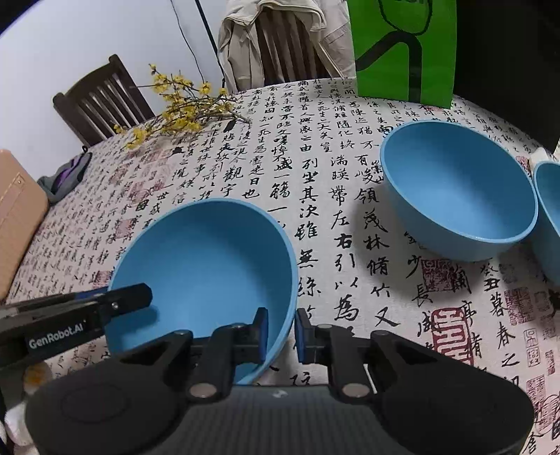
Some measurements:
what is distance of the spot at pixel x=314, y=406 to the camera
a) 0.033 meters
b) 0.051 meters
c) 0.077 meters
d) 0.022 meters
b) 0.051 meters
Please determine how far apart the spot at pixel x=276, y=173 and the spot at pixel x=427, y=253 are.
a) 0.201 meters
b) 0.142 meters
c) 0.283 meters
a) 0.201 meters
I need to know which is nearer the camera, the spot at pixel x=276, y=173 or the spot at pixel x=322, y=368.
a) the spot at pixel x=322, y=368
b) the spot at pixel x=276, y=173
a) the spot at pixel x=322, y=368
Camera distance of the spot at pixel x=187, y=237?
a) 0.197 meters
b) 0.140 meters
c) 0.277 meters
a) 0.197 meters
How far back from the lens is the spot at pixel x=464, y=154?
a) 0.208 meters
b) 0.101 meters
a) 0.208 meters
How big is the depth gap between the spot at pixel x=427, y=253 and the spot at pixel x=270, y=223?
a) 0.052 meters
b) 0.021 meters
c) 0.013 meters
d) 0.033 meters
a) 0.052 meters
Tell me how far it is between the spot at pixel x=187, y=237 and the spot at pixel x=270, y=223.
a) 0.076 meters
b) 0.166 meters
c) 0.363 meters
a) 0.076 meters
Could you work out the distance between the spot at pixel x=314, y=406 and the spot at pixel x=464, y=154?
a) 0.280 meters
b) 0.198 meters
a) 0.280 meters
